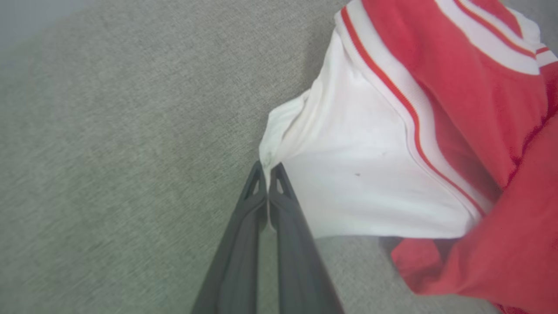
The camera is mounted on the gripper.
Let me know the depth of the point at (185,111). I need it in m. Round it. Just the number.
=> 0.13
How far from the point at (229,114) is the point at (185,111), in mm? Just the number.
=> 27
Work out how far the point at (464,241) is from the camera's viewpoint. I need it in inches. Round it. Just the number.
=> 4
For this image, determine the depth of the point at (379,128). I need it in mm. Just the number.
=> 125
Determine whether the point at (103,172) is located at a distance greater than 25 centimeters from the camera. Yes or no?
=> no
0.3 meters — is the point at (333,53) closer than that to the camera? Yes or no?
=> yes
